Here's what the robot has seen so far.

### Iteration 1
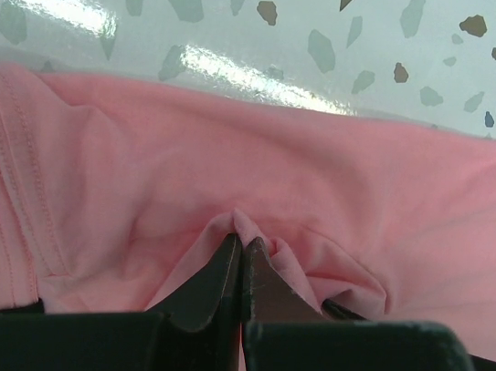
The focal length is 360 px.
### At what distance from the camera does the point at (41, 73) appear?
14.1 cm or so.


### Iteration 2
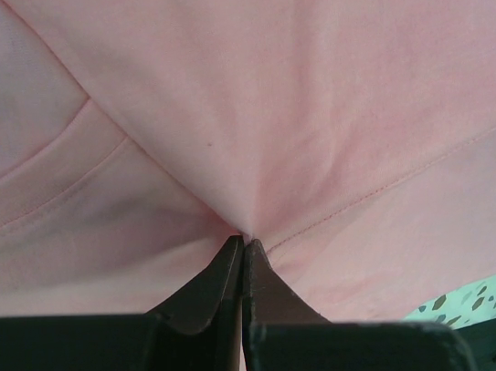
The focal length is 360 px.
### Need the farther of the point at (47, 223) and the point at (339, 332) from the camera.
The point at (47, 223), by depth.


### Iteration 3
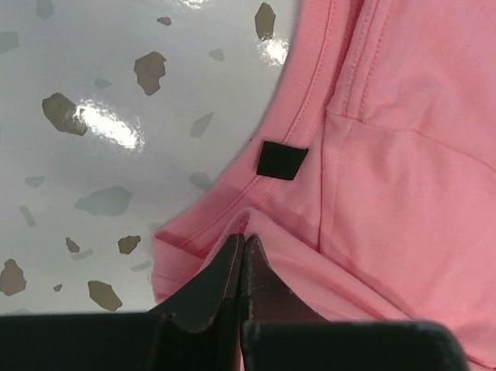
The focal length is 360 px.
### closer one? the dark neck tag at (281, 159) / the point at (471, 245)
I'd say the dark neck tag at (281, 159).

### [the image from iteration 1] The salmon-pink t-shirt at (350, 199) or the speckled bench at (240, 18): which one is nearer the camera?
the speckled bench

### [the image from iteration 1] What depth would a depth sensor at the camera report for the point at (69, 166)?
13.9 cm from the camera.

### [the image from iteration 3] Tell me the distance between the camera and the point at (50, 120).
The camera is 14.8 cm from the point at (50, 120).

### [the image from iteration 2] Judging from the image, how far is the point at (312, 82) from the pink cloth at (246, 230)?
About 6.5 cm apart.

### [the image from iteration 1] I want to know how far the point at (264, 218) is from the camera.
Around 17.6 cm.

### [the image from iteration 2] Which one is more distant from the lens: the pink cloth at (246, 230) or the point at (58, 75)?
Probably the pink cloth at (246, 230).

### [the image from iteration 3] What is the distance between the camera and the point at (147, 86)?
Depth: 14.7 cm.

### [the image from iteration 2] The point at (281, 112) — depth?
Estimated at 13.4 cm.

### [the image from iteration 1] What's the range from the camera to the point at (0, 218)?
Maybe 14.9 cm.

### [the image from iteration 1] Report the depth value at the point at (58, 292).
The camera is 15.6 cm from the point at (58, 292).

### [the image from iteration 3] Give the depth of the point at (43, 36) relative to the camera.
Around 13.7 cm.

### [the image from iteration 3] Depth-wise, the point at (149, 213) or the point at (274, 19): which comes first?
The point at (274, 19), it seems.

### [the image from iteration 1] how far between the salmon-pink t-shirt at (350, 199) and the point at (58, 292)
It's about 14.3 cm.

